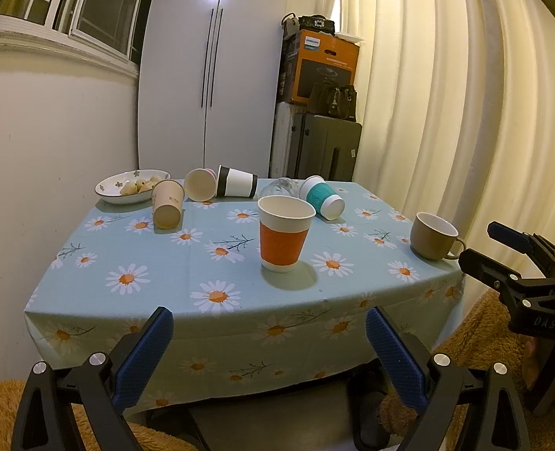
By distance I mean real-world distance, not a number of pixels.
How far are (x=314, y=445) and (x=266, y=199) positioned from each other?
572 mm

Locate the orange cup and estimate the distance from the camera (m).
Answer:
(284, 234), 0.300 m

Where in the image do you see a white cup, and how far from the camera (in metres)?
[200,185], 0.509 metres

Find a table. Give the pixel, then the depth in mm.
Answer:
[176,274], 300 mm

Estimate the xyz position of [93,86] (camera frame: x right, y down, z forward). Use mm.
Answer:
(-810, -645, 700)

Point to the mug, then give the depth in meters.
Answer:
[432, 235], 0.380 meters

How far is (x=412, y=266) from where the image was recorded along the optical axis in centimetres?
38.3

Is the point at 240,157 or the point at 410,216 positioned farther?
the point at 240,157

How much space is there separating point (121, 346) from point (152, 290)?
0.22m

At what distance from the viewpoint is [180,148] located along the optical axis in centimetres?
159.5

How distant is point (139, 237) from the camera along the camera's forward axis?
0.37 meters

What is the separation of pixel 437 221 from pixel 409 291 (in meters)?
0.20

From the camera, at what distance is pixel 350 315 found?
321 mm

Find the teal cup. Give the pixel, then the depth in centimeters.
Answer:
(321, 198), 49.7 centimeters

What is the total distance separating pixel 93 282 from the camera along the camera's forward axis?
25.3 cm

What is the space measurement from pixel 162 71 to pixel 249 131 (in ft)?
2.62

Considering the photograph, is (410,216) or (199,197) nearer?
(199,197)

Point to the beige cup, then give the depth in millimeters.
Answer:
(167,208), 382 millimeters

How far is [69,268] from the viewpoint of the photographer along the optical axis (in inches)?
10.37

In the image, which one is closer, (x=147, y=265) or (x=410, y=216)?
(x=147, y=265)

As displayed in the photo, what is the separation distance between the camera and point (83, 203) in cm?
77.7

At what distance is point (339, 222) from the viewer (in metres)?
0.51

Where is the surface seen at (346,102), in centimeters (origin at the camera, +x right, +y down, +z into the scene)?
(41.8, -75.1, 129.1)
